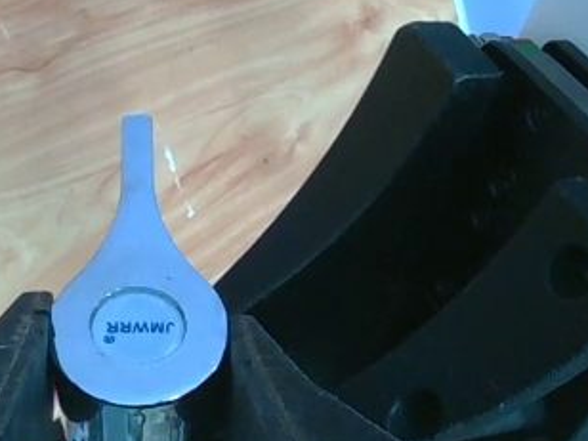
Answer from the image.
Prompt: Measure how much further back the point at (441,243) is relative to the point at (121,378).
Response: 4.4 cm

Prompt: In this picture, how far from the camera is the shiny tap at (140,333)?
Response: 12.8 cm

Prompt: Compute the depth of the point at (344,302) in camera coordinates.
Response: 16.8 cm

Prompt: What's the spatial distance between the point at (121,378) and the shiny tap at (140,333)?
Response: 0.9 cm

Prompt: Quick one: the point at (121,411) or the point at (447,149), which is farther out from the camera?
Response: the point at (447,149)

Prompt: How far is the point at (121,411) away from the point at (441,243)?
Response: 7.4 cm

